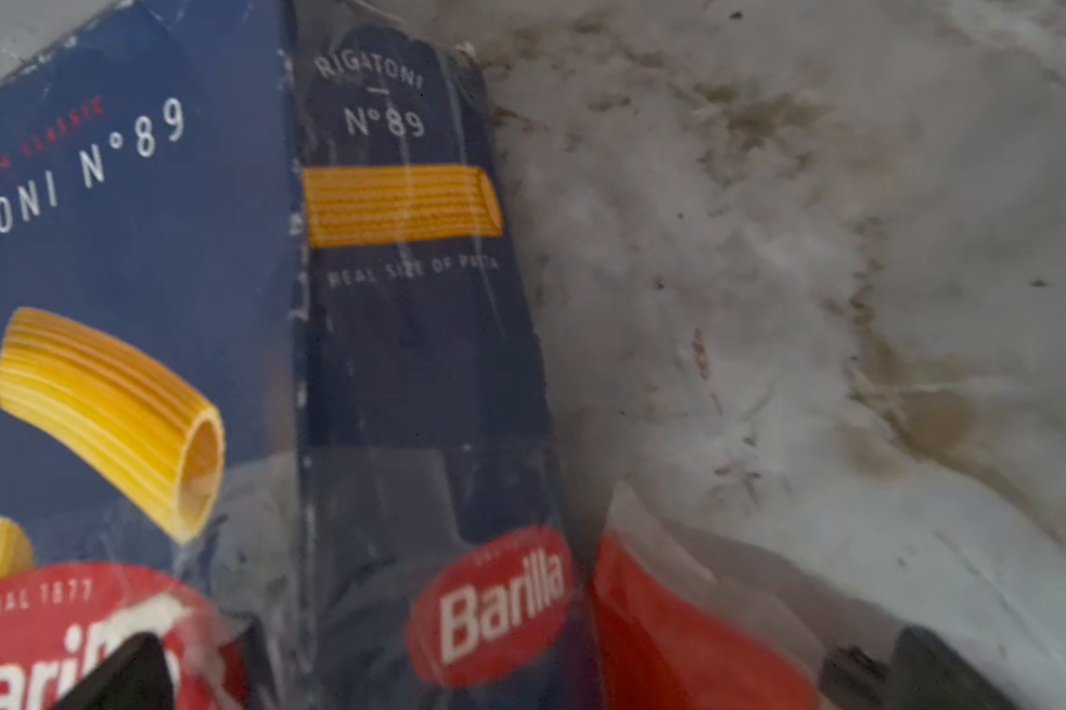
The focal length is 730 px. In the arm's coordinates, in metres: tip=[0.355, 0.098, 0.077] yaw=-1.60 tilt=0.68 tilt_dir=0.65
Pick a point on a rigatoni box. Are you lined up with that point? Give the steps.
Rigatoni box: pixel (46, 306)
Where the gripper would land, going straight down: (649, 538)
Offset right in the image: about -0.087 m
Offset up in the image: about 0.043 m
Image right, in the arm's axes = (cos(yaw), sin(yaw)) = (cos(-1.60), sin(-1.60)) = (-0.029, -1.000)
Image up, in the arm's axes = (-sin(yaw), cos(yaw)) = (1.000, -0.029)
Move = offset right * image right + offset up * image up = -0.087 * (-0.029, -1.000) + 0.043 * (1.000, -0.029) = (0.046, 0.086) m
Goal = tip + move = (0.355, 0.098) + (0.046, 0.086) = (0.401, 0.184) m
Length of the move = sqrt(0.046^2 + 0.086^2) = 0.098 m
Lined up (within 0.02 m)? 0.098 >= 0.02, so no
